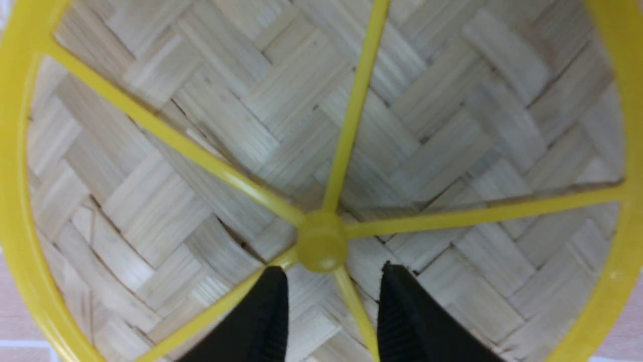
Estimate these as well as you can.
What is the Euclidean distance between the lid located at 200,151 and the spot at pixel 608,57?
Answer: about 12.0 centimetres
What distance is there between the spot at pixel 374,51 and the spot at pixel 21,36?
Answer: about 10.3 centimetres
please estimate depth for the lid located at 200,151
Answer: about 12.7 centimetres
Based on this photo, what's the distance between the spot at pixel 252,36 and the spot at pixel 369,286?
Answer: about 8.0 centimetres
